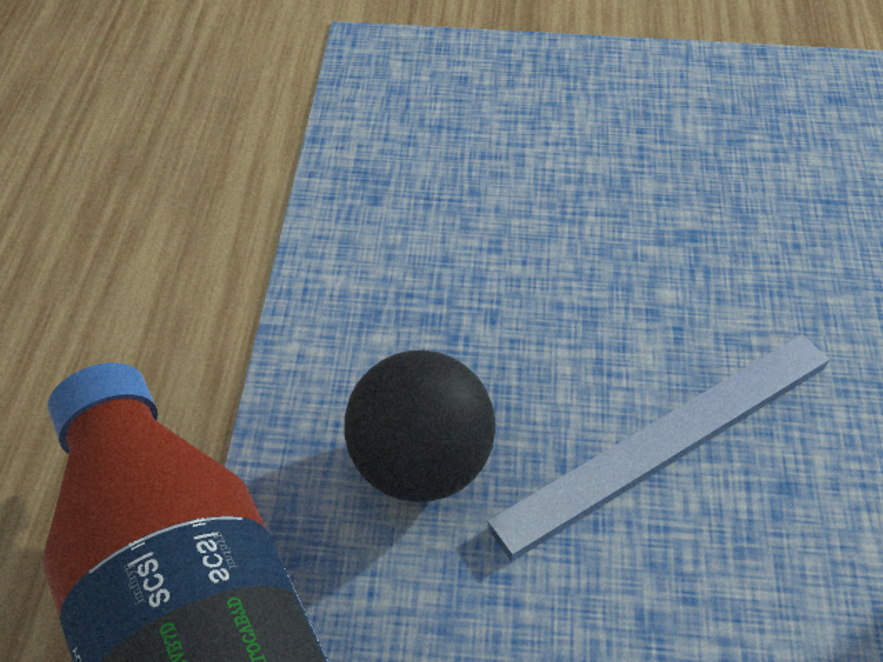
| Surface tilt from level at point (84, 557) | 32° |
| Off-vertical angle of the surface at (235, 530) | 44° |
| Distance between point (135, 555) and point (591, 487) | 14.3 cm |
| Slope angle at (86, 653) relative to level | 54° |
